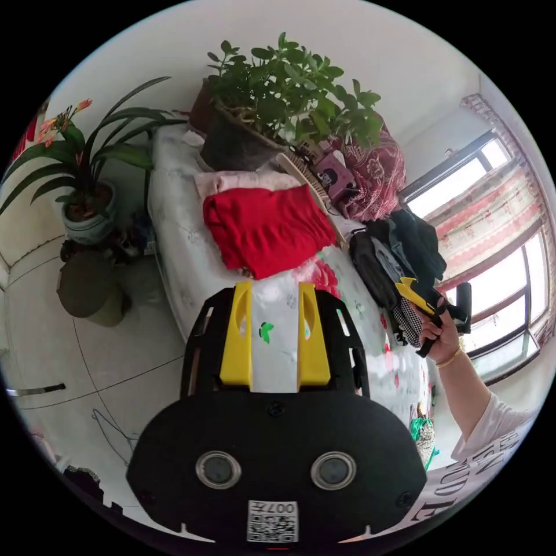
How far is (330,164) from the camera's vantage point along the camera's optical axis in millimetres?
710

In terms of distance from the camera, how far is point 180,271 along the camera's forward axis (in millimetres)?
236

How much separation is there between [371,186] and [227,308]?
1.050 metres

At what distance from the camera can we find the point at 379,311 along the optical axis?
0.684 m

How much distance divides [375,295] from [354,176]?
60.1 cm

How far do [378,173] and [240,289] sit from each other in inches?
42.65

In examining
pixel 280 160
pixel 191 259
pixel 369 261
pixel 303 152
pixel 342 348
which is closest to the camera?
pixel 342 348

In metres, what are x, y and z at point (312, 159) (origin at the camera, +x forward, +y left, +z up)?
(0.762, -0.187, 0.696)

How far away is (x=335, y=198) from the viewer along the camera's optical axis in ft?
2.683

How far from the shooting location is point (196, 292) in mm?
234

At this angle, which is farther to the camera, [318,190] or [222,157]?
[318,190]

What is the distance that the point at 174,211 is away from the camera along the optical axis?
0.810 feet

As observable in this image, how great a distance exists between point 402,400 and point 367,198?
1.166 m

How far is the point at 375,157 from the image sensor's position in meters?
0.667

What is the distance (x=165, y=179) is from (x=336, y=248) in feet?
1.932

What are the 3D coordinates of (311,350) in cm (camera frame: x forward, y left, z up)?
(7.2, -1.5, -3.2)

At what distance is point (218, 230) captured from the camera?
10.54 inches

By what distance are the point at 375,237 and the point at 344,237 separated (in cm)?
14.3

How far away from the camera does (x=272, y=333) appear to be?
0.943 ft

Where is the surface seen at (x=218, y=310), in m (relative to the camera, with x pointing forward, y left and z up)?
(0.091, 0.036, -0.016)

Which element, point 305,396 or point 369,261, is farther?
point 369,261

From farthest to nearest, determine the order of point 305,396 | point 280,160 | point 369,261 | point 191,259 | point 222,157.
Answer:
point 369,261 > point 280,160 > point 222,157 > point 191,259 > point 305,396

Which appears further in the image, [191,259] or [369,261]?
[369,261]
